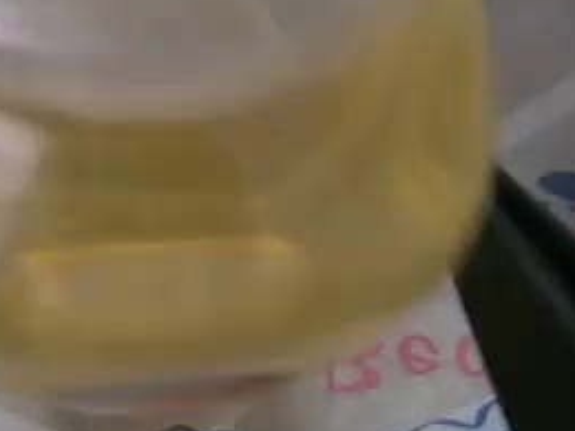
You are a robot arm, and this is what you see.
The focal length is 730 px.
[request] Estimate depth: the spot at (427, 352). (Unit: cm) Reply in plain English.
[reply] About 18.8cm from the camera.
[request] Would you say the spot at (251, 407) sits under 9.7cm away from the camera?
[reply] no
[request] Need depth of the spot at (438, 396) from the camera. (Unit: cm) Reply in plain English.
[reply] It's 18.3cm away.
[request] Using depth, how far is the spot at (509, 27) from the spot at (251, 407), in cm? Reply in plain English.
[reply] 14.0cm or so.
